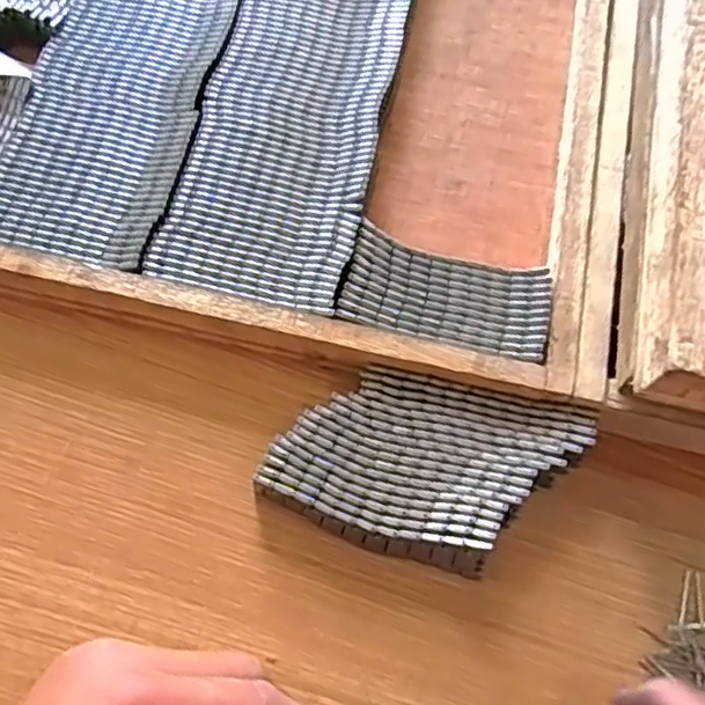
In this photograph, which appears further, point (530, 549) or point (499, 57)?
point (499, 57)

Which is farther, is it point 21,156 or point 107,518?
point 21,156

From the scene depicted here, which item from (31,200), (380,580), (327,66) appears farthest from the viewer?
(327,66)

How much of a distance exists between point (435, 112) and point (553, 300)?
0.119 m

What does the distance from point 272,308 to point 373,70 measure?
132 mm

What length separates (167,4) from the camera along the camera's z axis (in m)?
0.350

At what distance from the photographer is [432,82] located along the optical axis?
1.183ft

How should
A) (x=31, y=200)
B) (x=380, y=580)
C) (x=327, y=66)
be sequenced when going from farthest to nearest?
(x=327, y=66) > (x=31, y=200) > (x=380, y=580)

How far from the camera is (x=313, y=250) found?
302mm

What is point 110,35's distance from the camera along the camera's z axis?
1.118 ft

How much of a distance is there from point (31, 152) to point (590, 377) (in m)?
0.256

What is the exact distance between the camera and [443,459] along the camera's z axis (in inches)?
11.03

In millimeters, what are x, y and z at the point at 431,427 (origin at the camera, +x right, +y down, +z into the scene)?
(29, 29, 284)

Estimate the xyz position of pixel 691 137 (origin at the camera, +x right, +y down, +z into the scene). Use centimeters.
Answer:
(11.5, -7.4, 25.5)

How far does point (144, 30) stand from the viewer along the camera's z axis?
342 millimetres

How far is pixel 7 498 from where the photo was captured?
0.928ft

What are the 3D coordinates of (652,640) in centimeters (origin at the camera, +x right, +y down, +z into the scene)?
(10.9, 10.5, 27.7)

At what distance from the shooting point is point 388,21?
350 millimetres

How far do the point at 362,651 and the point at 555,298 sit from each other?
155 mm

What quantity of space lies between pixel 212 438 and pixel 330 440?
0.052m

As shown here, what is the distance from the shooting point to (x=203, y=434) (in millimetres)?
297

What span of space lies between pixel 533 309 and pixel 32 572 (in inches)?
8.69

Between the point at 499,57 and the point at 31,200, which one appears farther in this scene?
the point at 499,57
